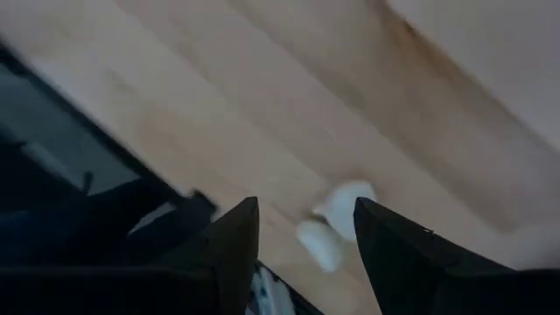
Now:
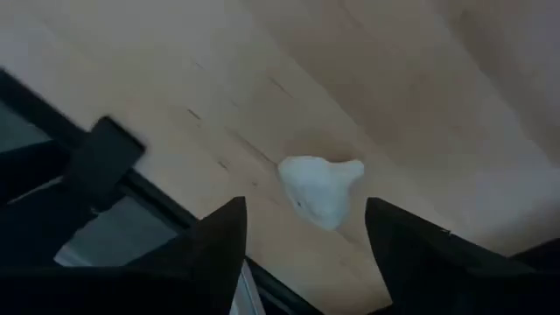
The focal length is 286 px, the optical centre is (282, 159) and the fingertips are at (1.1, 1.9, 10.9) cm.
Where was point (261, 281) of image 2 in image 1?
[298, 303]
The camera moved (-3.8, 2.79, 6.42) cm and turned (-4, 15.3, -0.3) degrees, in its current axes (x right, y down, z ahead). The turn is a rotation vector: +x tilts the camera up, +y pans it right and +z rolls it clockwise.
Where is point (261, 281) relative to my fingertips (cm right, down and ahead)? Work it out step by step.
Match in image 1: (298, 303)
Lens distortion: small
With the camera's turn undone = (298, 303) rotated by (4, -15.3, 0.3) degrees = (221, 281)
Parallax in x = 221 - 261 = -40 px
Pixels from centre = 221 - 282 = -61 px
Depth = (focal length * move right - pixels from centre * move ahead) / parallax = (286 * (-3.8) - (-61) * 6.42) / (-40) = (-1086.8 - (-391.62)) / (-40) = -695.18 / (-40) = 17.4 cm
Right of the camera = (x - centre x) * depth / focal length = (261 - 282) * 17.4 / 286 = -1.3 cm
Down from the camera = (y - centre y) * depth / focal length = (281 - 159) * 17.4 / 286 = 7.4 cm
Offset = (right, down, depth) - fingertips = (-1.3, 7.4, 17.4) - (1.1, 1.9, 10.9) = (-2.4, 5.5, 6.5) cm
Would closing now pinch that exact spot? no
